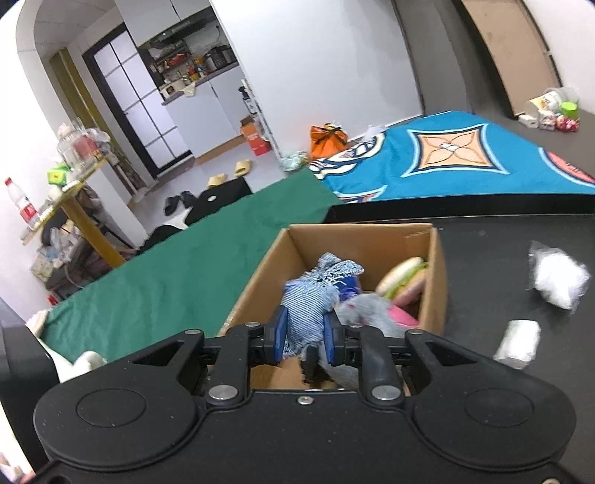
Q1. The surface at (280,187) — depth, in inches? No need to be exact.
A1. 23

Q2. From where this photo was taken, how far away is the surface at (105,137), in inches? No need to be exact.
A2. 33

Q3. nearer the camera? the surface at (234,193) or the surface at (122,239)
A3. surface at (234,193)

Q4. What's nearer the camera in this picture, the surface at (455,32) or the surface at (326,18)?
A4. surface at (455,32)

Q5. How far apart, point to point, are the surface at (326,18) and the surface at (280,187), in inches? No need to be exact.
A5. 45

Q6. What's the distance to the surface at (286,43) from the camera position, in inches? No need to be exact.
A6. 45

